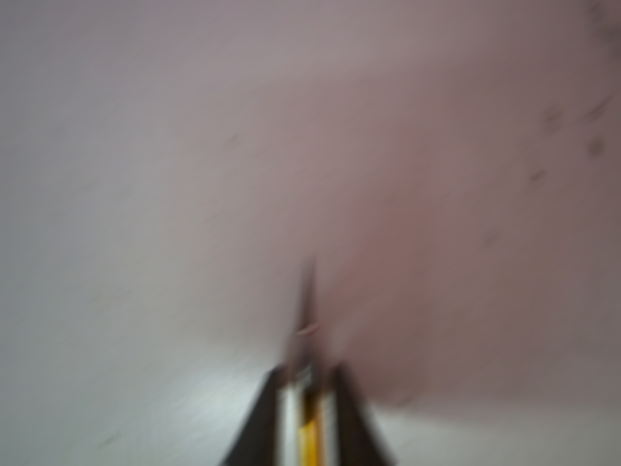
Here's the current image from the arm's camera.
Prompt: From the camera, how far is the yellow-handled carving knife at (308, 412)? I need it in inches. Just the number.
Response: 3.7

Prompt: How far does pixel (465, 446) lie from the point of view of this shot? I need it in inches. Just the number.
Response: 3.7

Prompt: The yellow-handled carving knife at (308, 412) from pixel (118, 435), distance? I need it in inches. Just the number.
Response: 3.6

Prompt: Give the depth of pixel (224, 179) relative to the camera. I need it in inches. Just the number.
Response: 3.8

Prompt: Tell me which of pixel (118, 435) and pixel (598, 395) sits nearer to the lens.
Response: pixel (598, 395)

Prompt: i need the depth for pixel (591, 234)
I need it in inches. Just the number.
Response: 3.2

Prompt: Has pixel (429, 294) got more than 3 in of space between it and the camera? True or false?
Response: True

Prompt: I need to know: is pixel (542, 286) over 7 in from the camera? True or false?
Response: False

